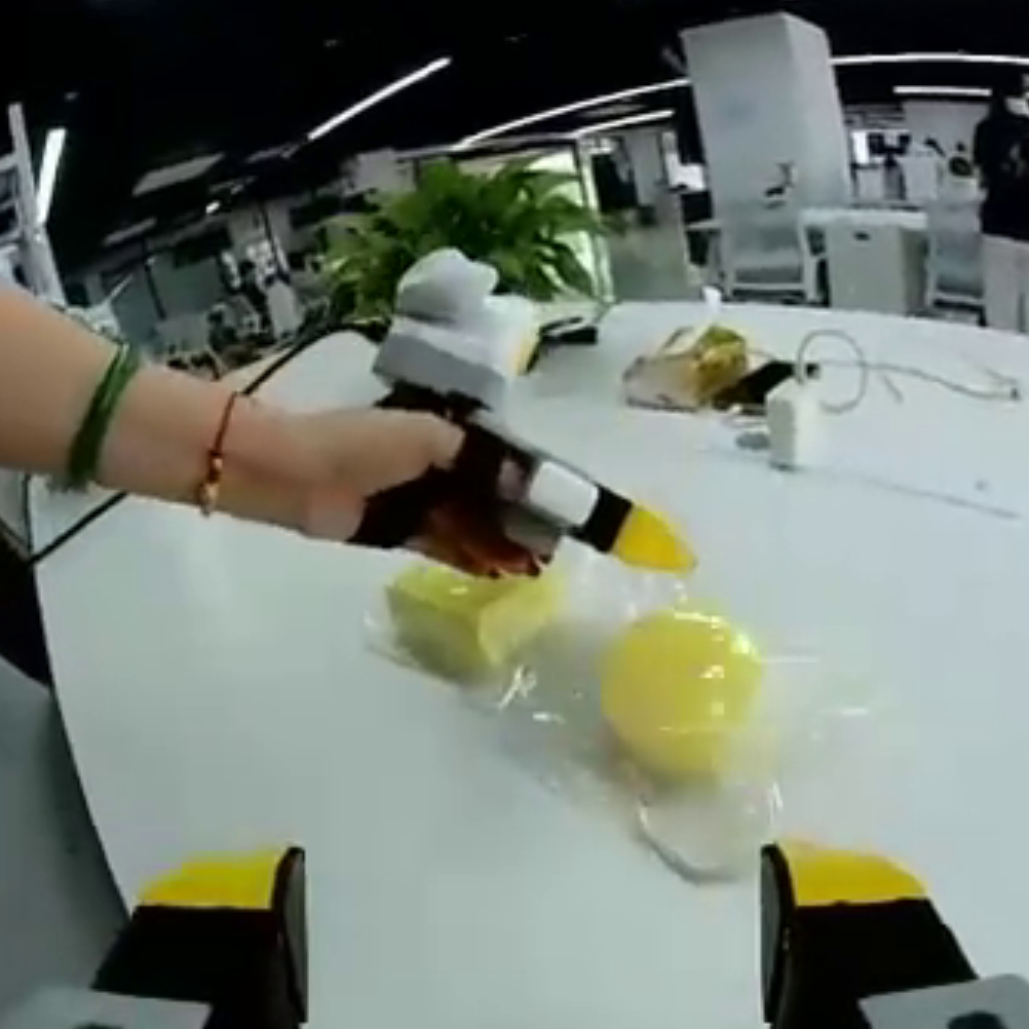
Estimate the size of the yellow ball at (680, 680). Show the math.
Physical span ~ 7.9 cm
Opposite edges: (635, 762), (717, 617)
Span in pixels = sqrt((717 - 635)**2 + (762 - 617)**2) = 167 px
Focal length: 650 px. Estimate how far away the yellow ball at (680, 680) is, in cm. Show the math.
Depth = focal length * physical span / span in pixels = 650 * 7.9 / 167 = 30.7 cm
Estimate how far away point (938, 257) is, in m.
2.34
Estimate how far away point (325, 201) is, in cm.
496.4
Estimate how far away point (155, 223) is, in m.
4.38
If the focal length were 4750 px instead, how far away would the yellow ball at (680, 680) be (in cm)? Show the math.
Depth = focal length * physical span / span in pixels = 4750 * 7.9 / 167 = 224.7 cm
